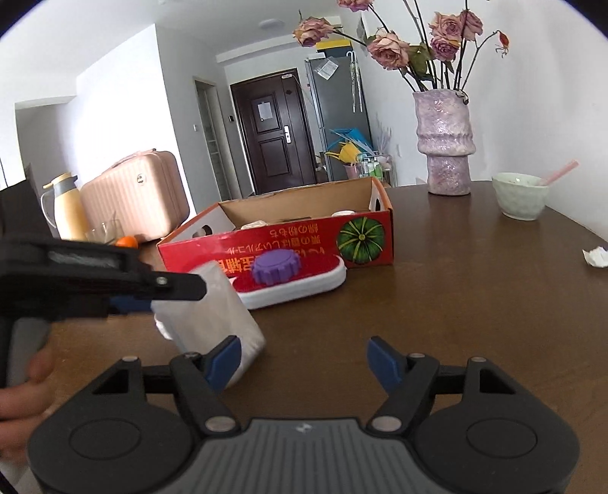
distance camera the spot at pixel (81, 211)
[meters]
0.666 meters.

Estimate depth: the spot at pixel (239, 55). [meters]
3.390 meters.

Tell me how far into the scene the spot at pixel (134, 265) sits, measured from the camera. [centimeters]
11.7 centimeters.

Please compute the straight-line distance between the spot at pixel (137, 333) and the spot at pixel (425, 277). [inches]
13.7 inches.

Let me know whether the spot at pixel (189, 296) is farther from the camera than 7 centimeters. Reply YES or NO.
YES.

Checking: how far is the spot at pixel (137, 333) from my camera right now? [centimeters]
30.2 centimeters.

